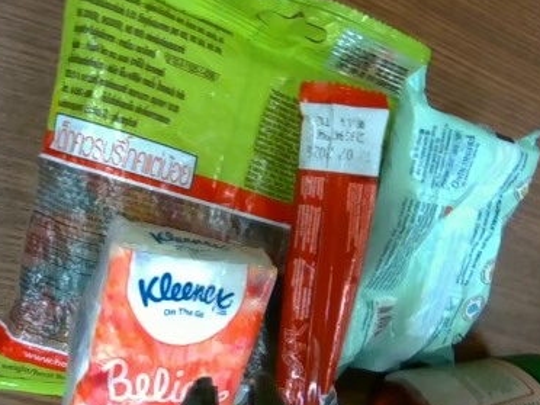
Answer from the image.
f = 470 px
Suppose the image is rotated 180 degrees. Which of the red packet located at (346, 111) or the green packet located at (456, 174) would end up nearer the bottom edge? the red packet
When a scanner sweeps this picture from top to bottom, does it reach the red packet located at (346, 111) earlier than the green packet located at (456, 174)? yes
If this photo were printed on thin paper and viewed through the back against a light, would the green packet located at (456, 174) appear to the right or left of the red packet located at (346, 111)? left
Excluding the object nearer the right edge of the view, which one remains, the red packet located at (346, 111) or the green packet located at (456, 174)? the red packet
